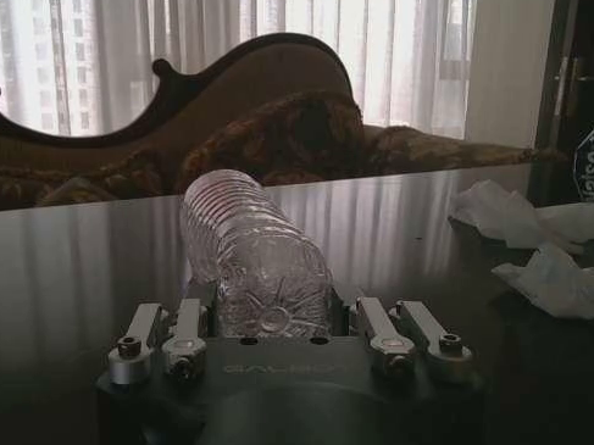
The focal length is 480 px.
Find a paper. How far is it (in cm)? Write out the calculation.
Location: (565, 289)
Edges: (548, 312), (574, 263)
Apparent size = sqrt((574 - 548)^2 + (312 - 263)^2) = 55 px
Physical size ≈ 3.1 cm
Distance from the camera = focal length * physical size / apparent size = 480 * 3.1 / 55 = 27.1 cm
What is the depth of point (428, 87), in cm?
289.2
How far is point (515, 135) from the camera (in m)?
2.163
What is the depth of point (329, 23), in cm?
255.3
